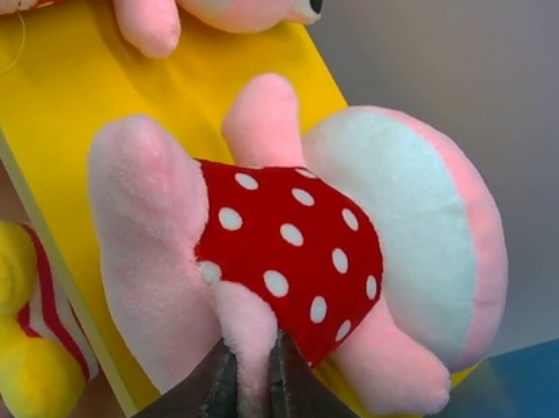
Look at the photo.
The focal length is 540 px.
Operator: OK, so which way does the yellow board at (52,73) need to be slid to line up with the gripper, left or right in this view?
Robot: right
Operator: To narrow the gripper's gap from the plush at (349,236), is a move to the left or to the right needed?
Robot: right
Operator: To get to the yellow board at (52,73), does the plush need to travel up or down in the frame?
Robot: up
